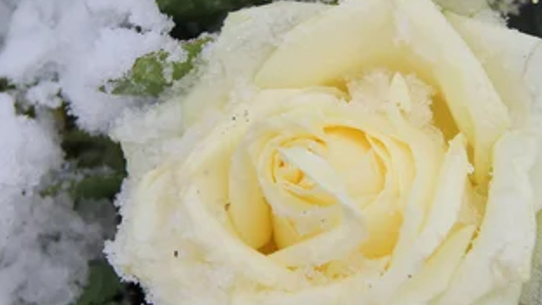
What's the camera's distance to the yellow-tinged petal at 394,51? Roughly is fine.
approx. 0.30 m
